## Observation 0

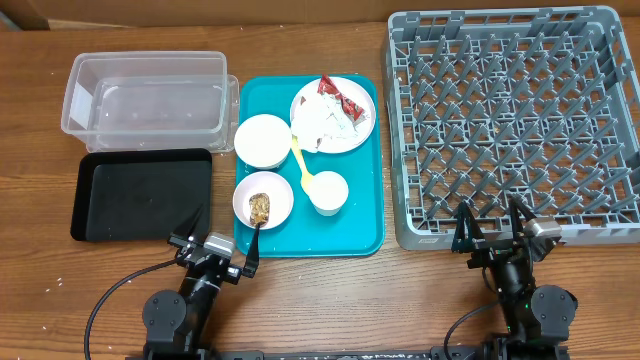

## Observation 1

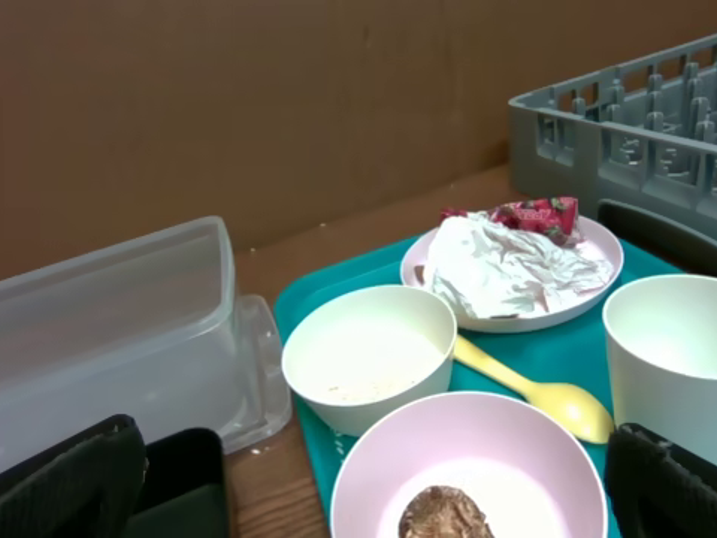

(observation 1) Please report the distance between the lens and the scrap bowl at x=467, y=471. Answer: It's roughly 25.8 cm from the lens.
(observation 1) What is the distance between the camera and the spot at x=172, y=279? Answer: Looks like 44.7 cm.
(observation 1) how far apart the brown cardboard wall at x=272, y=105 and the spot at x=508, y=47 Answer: 30.7 cm or so.
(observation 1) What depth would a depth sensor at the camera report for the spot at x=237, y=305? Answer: Approximately 32.6 cm.
